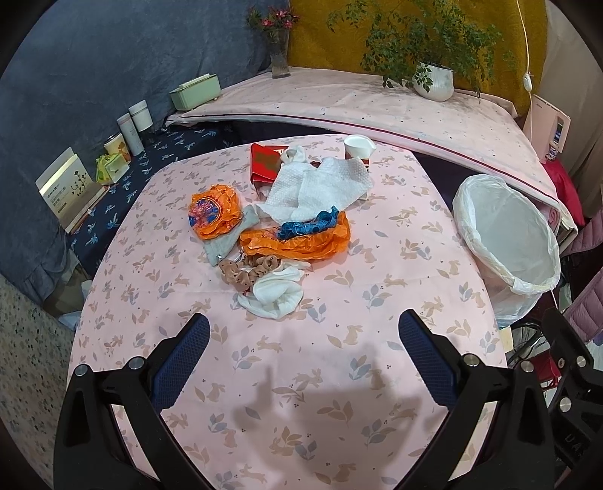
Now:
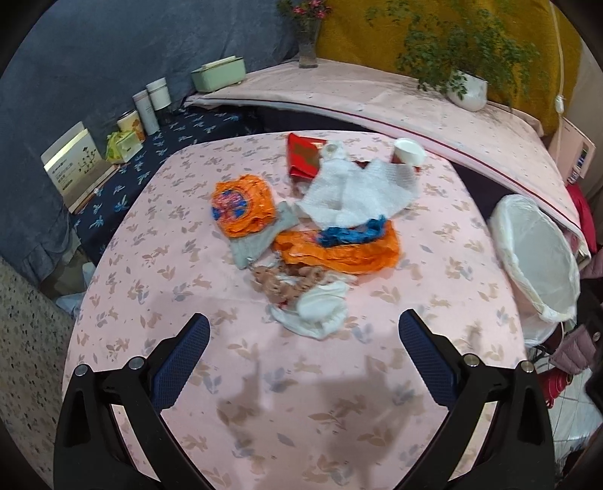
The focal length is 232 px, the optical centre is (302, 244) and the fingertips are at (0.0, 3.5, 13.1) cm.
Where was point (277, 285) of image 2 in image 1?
[236, 273]
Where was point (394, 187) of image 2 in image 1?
[347, 180]
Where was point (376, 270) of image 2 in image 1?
[328, 256]
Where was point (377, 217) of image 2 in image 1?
[329, 209]
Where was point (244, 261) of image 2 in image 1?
[215, 259]
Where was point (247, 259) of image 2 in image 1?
[218, 257]
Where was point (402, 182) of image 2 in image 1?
[354, 175]
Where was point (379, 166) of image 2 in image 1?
[331, 163]
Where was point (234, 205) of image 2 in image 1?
[207, 212]
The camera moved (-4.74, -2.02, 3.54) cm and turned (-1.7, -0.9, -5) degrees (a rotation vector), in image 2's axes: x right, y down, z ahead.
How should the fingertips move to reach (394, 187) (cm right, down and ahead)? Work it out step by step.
Match in image 1: (347, 180)
Lens distortion: too large to triangulate
Depth by eye ≈ 29.6 cm
Right of the camera ≈ 12.7 cm
Down from the camera ≈ -7.9 cm
Offset = (right, down, depth) - fingertips = (12.7, -7.9, 29.6) - (0.0, 3.5, 13.1) = (12.7, -11.4, 16.5) cm
Would closing now pinch that exact spot? no
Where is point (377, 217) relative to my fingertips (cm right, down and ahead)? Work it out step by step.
Match in image 1: (329, 209)
Lens distortion: small
Without the rotation = (329, 209) rotated by (1.7, 0.9, 5) degrees = (336, 205)
Shift in x = 336 - 377 = -41 px
Pixels from centre = 336 - 302 = 34 px
Depth = (focal length × move right - pixels from centre × move ahead) / shift = (232 × (-4.74) - 34 × 3.54) / (-41) = (-1099.68 - 120.36) / (-41) = -1220.04 / (-41) = 29.8 cm
Right of the camera ≈ 10.1 cm
Down from the camera ≈ -3.7 cm
Offset = (right, down, depth) - fingertips = (10.1, -3.7, 29.8) - (0.0, 3.5, 13.1) = (10.1, -7.2, 16.7) cm
Would closing now pinch that exact spot? no
